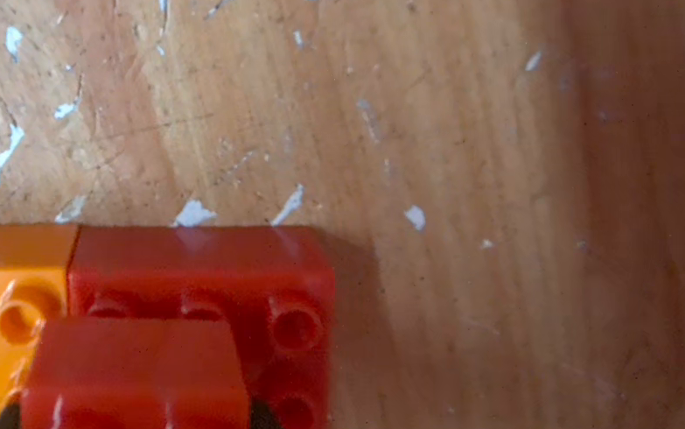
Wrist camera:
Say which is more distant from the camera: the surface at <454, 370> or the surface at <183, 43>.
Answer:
surface at <454, 370>
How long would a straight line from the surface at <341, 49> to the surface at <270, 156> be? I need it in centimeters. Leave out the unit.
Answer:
2.5
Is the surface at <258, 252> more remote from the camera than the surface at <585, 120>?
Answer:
nope
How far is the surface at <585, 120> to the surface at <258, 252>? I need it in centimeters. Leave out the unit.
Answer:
7.2
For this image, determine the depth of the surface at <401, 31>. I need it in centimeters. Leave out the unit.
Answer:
12.4
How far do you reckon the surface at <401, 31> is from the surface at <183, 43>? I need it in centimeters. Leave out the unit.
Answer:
4.4
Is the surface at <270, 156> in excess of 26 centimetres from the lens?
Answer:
nope
